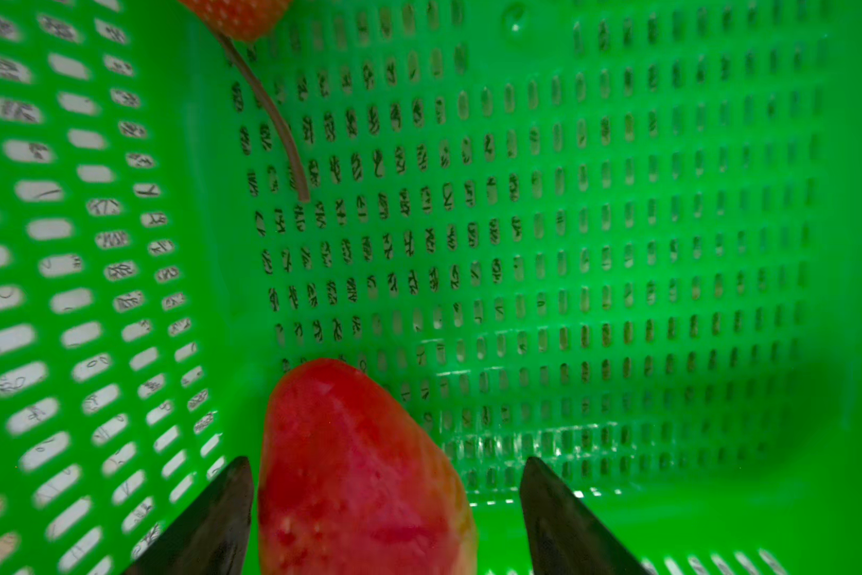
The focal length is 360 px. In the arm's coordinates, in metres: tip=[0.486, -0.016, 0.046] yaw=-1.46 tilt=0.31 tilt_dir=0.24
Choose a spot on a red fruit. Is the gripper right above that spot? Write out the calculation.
Red fruit: pixel (362, 462)
Where the gripper would land: (385, 478)
Error right in the image ≈ -0.005 m
Error up in the image ≈ 0.006 m
Image right, in the arm's axes = (cos(yaw), sin(yaw)) = (cos(-1.46), sin(-1.46)) = (0.111, -0.994)
Image up, in the arm's axes = (-sin(yaw), cos(yaw)) = (0.994, 0.111)
Move = error right × image right + error up × image up = -0.005 × (0.111, -0.994) + 0.006 × (0.994, 0.111) = (0.005, 0.006) m
Target = tip + move = (0.486, -0.016) + (0.005, 0.006) = (0.491, -0.010) m
Length of the move = √(0.005² + 0.006²) = 0.008 m
Lined up (within 0.02 m)? 0.008 < 0.02, so yes
